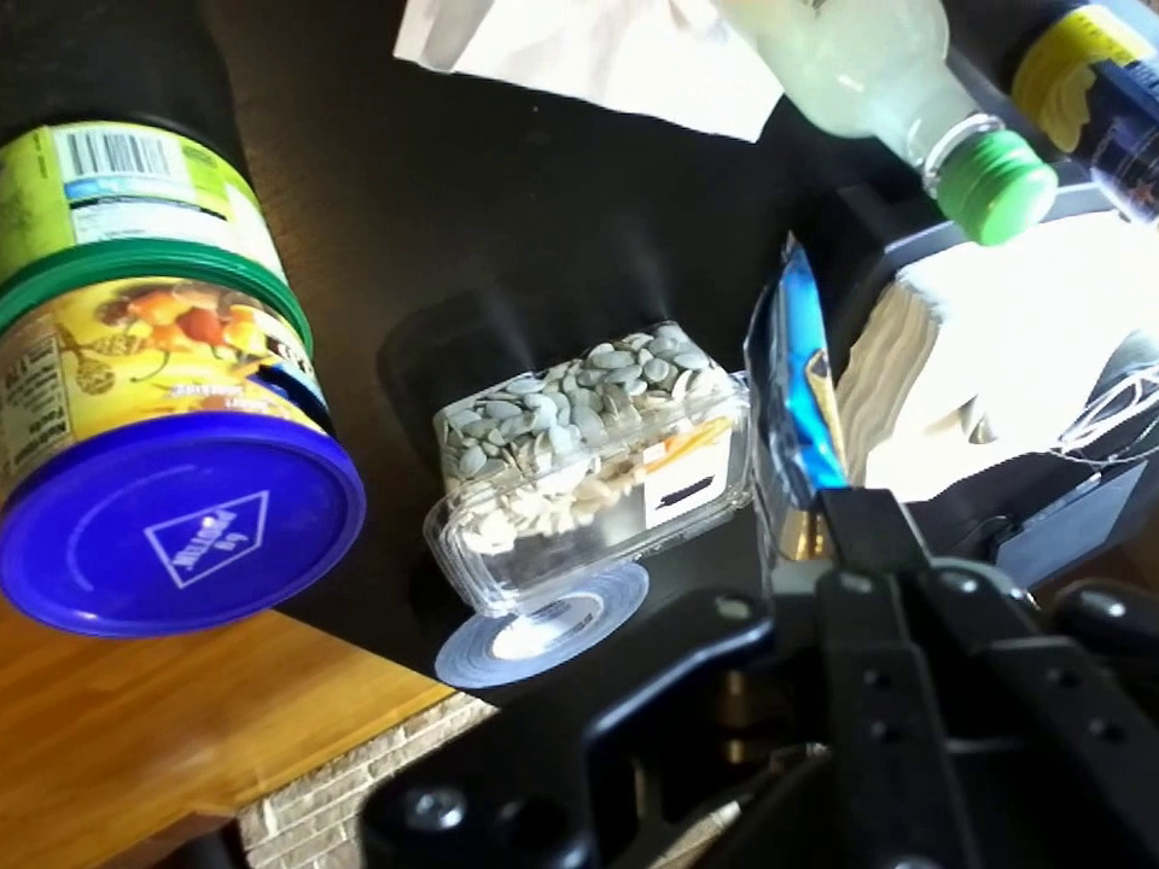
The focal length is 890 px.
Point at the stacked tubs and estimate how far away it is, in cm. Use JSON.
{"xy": [143, 361], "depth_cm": 22.3}
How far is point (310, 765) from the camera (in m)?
2.593
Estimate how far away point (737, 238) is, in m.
0.463
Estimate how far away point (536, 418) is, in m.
0.448
